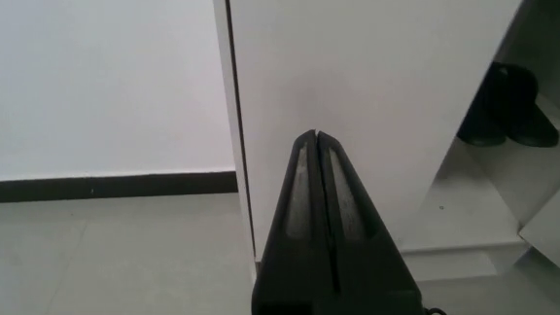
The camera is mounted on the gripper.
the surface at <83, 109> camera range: 60 cm.
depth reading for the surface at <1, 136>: 63 cm.
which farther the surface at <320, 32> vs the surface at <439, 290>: The surface at <439, 290>.
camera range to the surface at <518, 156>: 54 cm.
